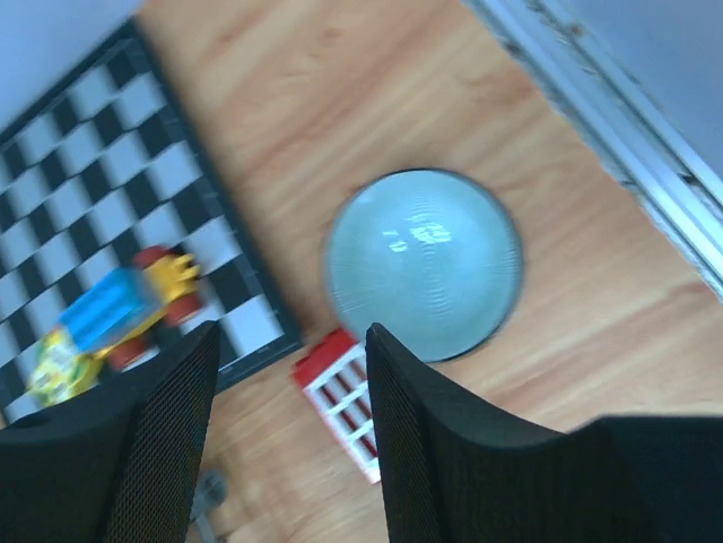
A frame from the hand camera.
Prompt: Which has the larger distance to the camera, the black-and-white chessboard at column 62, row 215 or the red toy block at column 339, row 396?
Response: the black-and-white chessboard

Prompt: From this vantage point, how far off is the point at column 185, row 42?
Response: 40.4 centimetres

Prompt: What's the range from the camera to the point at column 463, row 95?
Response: 35.3 centimetres

